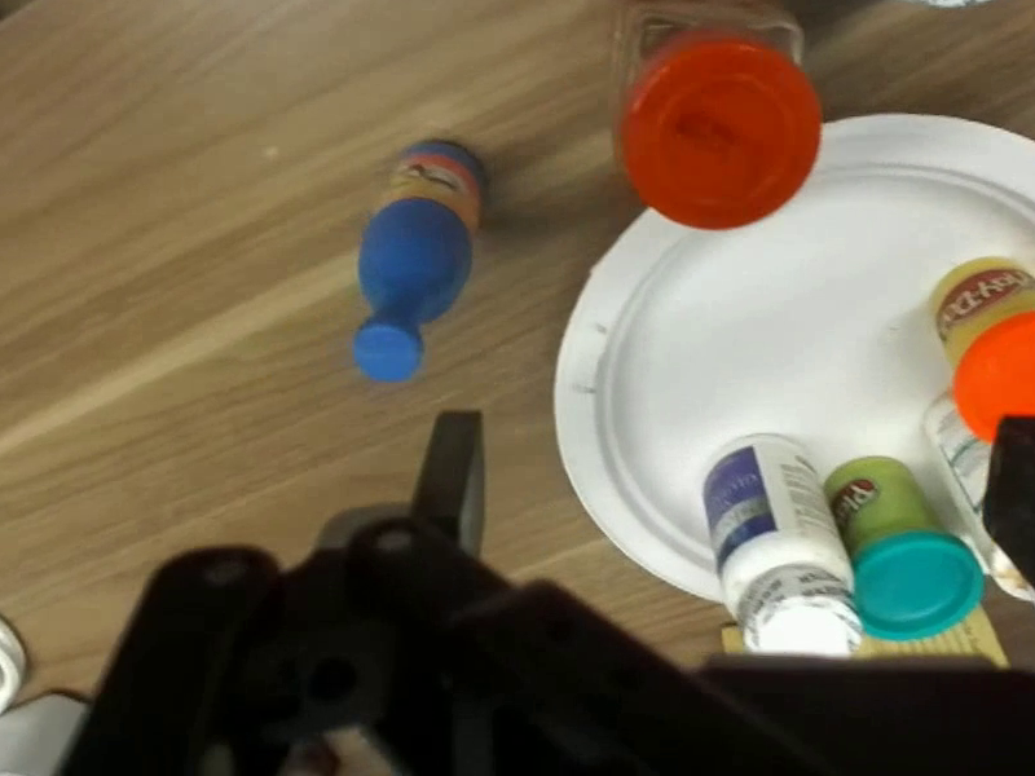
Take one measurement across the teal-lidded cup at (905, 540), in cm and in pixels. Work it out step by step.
Actual size ≈ 6.7 cm
Opposite edges: (883, 457), (930, 635)
Apparent size = √((930 − 883)² + (635 − 457)²) = 184 px
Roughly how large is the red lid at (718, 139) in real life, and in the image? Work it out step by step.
Actual size ≈ 4.3 cm
Opposite edges: (691, 225), (750, 39)
Apparent size = √((750 − 691)² + (225 − 39)²) = 195 px
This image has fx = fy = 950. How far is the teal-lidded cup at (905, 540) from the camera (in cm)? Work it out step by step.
Distance = focal length × actual size / apparent size = 950 × 6.7 / 184 = 34.6 cm
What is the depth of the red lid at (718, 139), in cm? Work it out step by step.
Distance = focal length × actual size / apparent size = 950 × 4.3 / 195 = 20.9 cm
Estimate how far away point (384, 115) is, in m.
0.317
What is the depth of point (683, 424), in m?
0.375
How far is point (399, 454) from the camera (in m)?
0.388
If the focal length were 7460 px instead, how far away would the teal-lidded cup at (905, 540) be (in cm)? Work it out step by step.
Distance = focal length × actual size / apparent size = 7460 × 6.7 / 184 = 271.6 cm
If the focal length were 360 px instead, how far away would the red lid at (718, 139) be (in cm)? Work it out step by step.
Distance = focal length × actual size / apparent size = 360 × 4.3 / 195 = 7.9 cm
